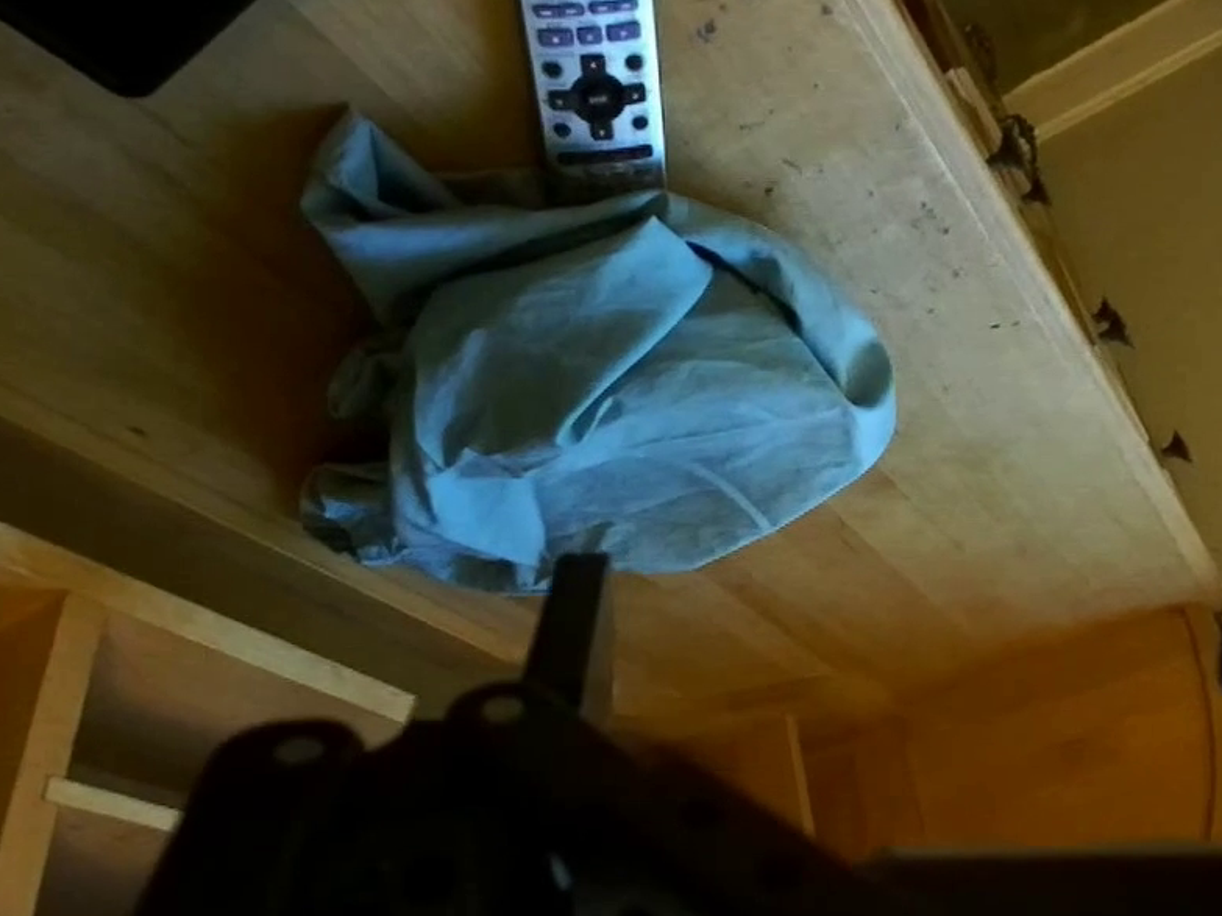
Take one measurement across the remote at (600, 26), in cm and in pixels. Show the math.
Real span ~ 5.0 cm
Edge pixels: (523, 34), (654, 22)
Span in pixels = sqrt((654 - 523)**2 + (34 - 22)**2) = 132 px
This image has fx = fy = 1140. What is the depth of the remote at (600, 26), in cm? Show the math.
Depth = focal length * real span / span in pixels = 1140 * 5.0 / 132 = 43.2 cm
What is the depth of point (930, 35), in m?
0.94
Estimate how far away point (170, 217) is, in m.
0.52
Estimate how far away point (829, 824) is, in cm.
104.4
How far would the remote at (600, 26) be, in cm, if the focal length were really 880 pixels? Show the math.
Depth = focal length * real span / span in pixels = 880 * 5.0 / 132 = 33.3 cm
